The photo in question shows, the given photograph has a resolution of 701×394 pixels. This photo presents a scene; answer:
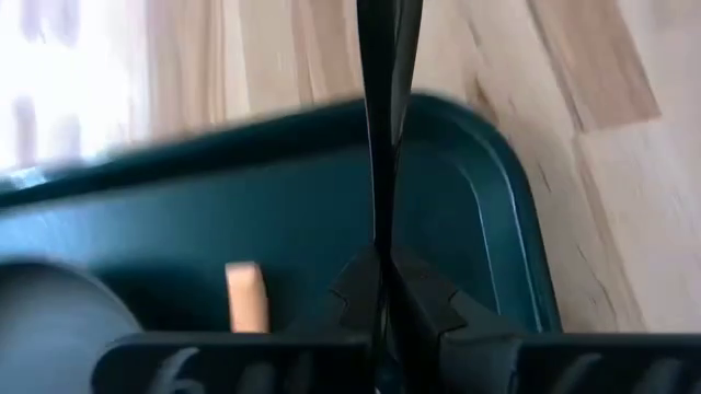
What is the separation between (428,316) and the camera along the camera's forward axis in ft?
0.210

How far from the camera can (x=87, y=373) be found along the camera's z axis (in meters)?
0.216

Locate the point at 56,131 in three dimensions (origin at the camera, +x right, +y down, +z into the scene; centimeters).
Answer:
(-21.5, -5.0, 25.5)

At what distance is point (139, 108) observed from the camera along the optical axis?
241 mm

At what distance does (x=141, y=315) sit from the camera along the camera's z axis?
21.5 centimetres

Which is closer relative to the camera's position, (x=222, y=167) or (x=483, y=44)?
(x=483, y=44)

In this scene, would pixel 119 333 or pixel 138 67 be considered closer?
pixel 119 333

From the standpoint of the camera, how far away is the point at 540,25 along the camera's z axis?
0.188 meters

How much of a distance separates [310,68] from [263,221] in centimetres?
9.7

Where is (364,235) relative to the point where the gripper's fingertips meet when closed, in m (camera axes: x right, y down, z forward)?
(-0.004, 0.000, 0.082)

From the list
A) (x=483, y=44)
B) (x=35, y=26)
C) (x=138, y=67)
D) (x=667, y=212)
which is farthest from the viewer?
(x=35, y=26)

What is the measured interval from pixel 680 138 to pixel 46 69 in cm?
40.7

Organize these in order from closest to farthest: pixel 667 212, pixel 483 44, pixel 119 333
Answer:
pixel 667 212
pixel 483 44
pixel 119 333

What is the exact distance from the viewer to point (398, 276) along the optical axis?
8.3 cm

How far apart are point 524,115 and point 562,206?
0.050 meters

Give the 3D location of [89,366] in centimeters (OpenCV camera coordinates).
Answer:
(-16.3, 10.3, 21.7)

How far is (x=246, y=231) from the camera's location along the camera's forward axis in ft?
0.680

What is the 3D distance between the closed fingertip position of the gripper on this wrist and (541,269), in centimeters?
8.6

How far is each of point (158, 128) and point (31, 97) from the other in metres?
0.122

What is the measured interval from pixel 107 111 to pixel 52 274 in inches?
4.50

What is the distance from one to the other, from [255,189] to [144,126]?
99 millimetres

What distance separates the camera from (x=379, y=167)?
9.8 centimetres

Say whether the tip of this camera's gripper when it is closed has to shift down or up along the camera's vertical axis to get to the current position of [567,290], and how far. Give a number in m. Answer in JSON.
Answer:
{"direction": "down", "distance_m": 0.024}

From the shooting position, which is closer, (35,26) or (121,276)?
(121,276)

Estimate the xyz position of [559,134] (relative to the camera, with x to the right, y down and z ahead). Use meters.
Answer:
(0.104, -0.033, 0.178)

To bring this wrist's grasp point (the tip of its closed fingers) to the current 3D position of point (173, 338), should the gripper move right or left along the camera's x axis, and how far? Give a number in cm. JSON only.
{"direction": "left", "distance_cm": 2.8}

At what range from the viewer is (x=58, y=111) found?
0.257 meters
